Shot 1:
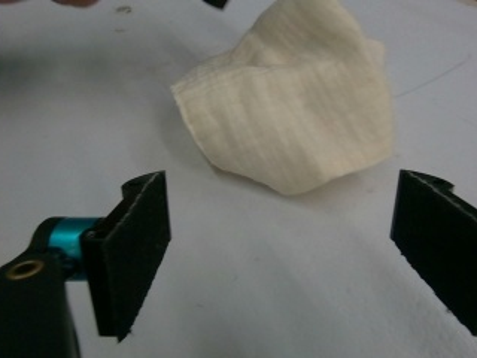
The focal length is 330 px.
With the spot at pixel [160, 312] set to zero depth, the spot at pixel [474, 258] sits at -7.5 cm.
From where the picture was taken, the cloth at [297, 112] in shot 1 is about 17.4 cm away.
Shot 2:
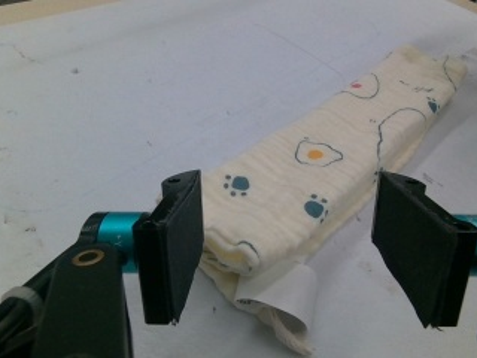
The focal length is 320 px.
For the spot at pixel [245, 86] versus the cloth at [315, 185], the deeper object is the spot at pixel [245, 86].
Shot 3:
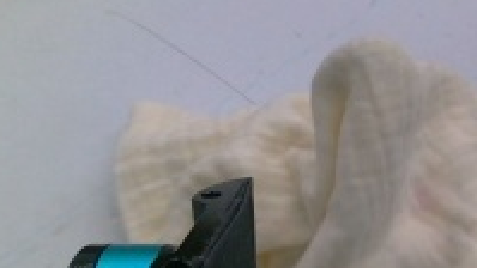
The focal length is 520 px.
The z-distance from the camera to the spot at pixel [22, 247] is 19.2 cm.
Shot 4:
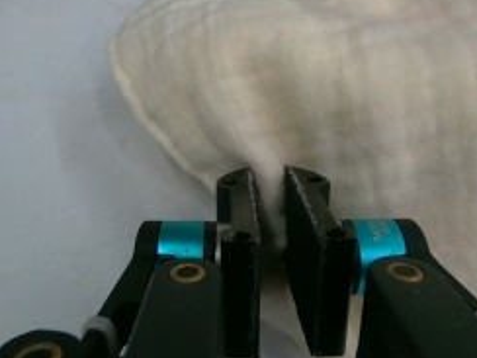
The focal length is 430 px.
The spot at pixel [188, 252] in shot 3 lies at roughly 7.5 cm from the camera.
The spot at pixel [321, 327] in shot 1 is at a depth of 13.7 cm.
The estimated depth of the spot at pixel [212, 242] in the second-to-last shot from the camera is 7.7 cm.
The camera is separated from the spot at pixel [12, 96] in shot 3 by 24.3 cm.
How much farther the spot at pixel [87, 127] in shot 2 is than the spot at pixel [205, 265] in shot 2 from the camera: 6.1 cm.
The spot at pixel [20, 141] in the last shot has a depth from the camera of 13.0 cm.
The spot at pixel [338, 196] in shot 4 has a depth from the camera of 11.3 cm.
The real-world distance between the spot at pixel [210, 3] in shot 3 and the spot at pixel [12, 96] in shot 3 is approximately 10.8 cm.
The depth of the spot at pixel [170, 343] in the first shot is 13.5 cm.
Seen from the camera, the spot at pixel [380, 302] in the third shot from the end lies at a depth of 17.0 cm.
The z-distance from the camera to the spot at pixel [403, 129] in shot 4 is 11.6 cm.
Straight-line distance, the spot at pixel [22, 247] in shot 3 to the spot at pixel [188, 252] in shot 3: 13.6 cm.
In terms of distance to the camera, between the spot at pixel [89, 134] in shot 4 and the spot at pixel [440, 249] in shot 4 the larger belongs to the spot at pixel [89, 134] in shot 4.
